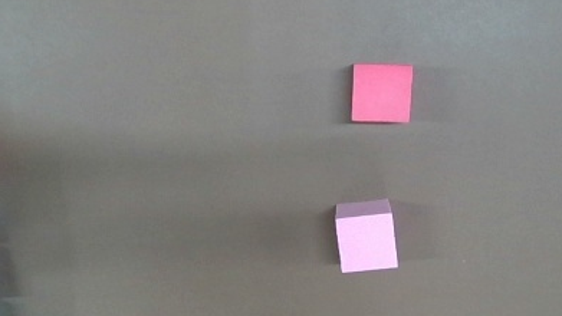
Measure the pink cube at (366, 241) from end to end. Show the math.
Physical span ≈ 7.1 cm
Edge pixels: (362, 202), (369, 268)
Span in pixels = √((369 − 362)² + (268 − 202)²) = 66 px
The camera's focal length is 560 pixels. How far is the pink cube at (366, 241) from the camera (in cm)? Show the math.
Depth = focal length × physical span / span in pixels = 560 × 7.1 / 66 = 60.2 cm
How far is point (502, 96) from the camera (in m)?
0.619
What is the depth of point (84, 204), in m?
0.667
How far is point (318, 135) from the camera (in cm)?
63.8
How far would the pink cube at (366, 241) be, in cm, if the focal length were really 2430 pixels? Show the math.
Depth = focal length × physical span / span in pixels = 2430 × 7.1 / 66 = 261.4 cm
